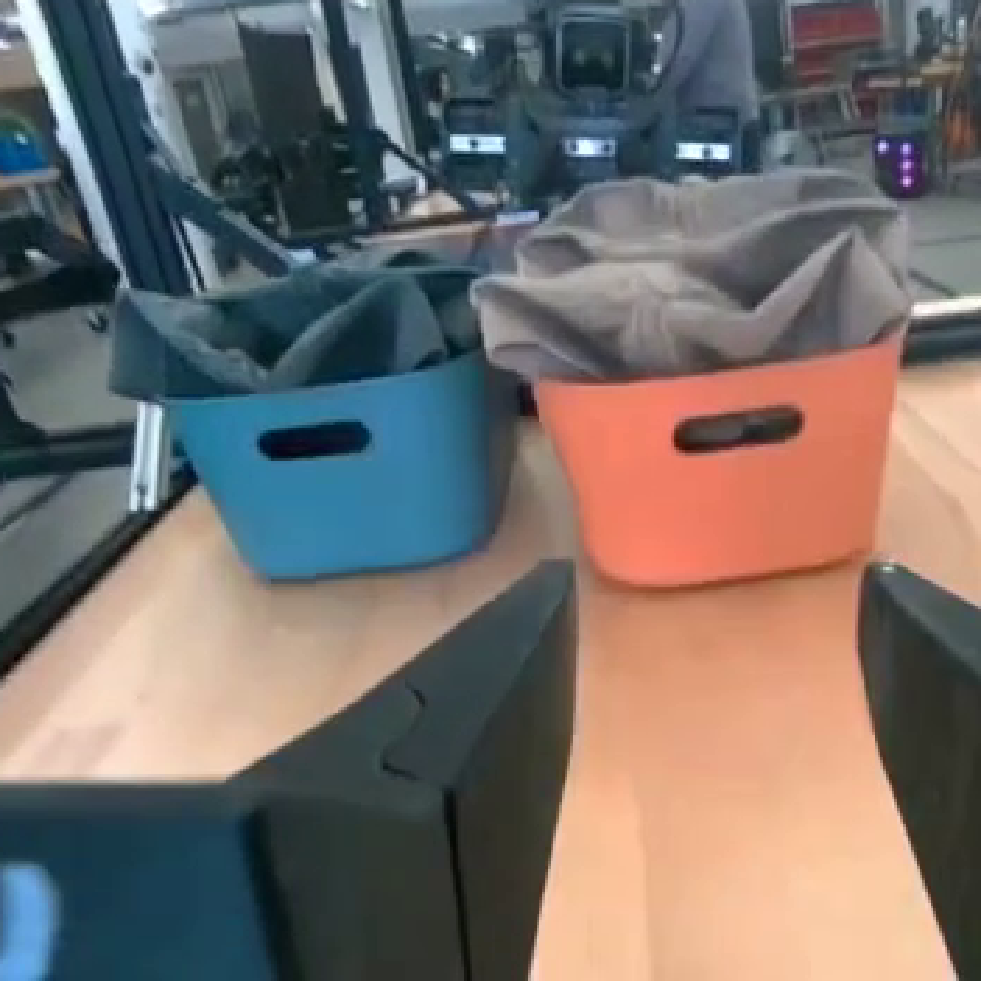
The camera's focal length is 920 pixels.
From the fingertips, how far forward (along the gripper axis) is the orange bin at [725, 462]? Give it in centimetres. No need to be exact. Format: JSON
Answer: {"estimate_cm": 32}
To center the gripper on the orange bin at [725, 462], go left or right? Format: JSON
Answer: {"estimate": "right"}
